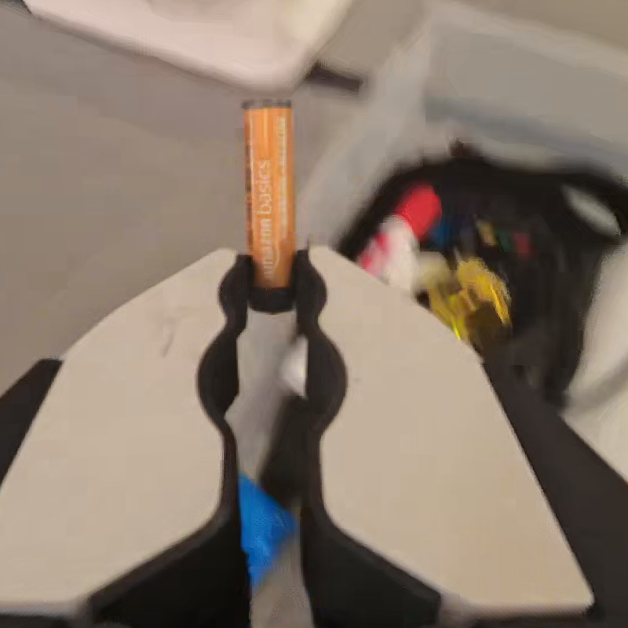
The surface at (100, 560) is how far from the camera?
It's about 0.07 m away.
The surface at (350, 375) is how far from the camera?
It's about 0.09 m away.
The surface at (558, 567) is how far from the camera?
It's about 0.07 m away.
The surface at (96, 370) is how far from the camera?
It's about 0.09 m away.
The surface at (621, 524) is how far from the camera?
It's about 0.07 m away.
